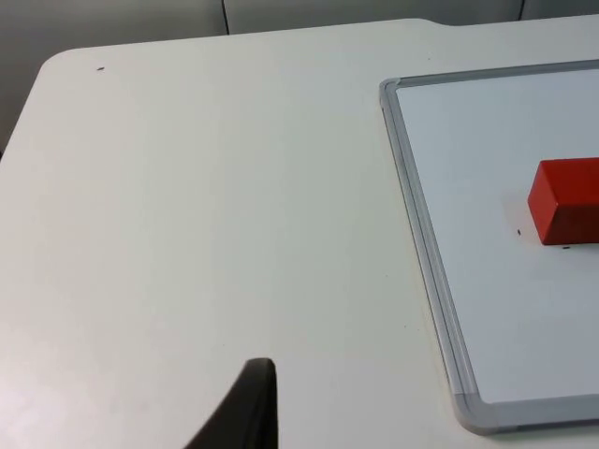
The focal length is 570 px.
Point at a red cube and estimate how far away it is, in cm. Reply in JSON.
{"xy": [566, 200], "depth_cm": 43.3}
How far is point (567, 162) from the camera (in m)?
0.460
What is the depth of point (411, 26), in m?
0.721
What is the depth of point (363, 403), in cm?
40.0
